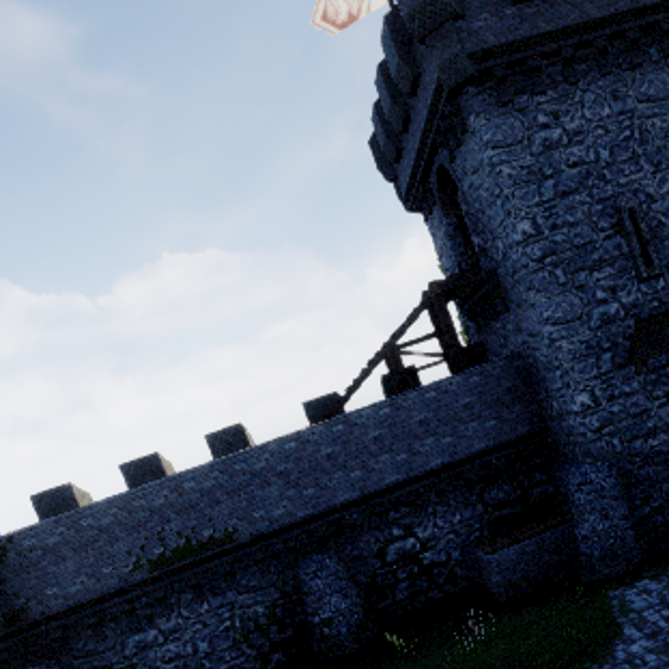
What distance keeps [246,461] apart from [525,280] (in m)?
9.72

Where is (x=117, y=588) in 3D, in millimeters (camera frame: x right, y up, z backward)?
(-6148, -7437, -20470)

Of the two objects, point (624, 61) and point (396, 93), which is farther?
point (396, 93)

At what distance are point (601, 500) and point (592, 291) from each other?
19.1 feet

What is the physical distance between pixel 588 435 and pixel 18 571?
1651 cm

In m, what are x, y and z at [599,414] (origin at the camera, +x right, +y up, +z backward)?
(7.38, -2.17, -18.18)

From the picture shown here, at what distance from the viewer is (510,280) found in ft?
67.4

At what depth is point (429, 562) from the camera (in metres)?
21.0

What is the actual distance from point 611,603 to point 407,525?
7.95 meters

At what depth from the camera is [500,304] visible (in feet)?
73.2

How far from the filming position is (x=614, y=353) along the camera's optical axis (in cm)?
1845

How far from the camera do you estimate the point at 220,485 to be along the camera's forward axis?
2097 centimetres

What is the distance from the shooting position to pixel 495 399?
70.0 ft

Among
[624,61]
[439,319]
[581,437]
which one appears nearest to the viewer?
[581,437]

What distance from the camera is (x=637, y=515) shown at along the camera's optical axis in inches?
684

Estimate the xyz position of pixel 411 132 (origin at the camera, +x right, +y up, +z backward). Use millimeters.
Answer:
(2839, 6533, -24729)

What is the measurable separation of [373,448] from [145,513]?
6836 mm

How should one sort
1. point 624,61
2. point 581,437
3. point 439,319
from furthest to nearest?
point 439,319 > point 624,61 > point 581,437

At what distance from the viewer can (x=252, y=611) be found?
20.8 meters

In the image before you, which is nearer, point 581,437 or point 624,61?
point 581,437

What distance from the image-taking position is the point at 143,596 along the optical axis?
68.7 feet

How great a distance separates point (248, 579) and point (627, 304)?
45.6 feet

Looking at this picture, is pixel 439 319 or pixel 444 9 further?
pixel 439 319
